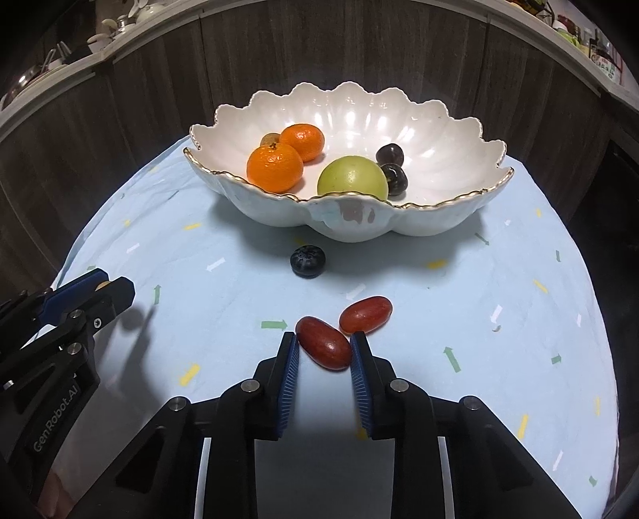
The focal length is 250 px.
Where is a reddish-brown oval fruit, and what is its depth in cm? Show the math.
Pixel: (327, 346)
Edge pixels: (310, 356), (337, 330)
Span in the image = √((337 − 310)² + (356 − 330)²) = 37 px
Real span ≈ 1.8 cm
Depth = focal length × real span ÷ span in the image = 250 × 1.8 ÷ 37 = 12.2 cm
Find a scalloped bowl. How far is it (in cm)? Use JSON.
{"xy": [453, 172], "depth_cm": 20.4}
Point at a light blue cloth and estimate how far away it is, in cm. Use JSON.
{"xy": [216, 272], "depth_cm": 15.6}
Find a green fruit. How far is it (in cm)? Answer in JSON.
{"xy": [351, 172], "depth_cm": 14.2}
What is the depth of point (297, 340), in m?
0.122
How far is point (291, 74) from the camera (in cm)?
38.2
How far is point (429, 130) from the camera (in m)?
0.237
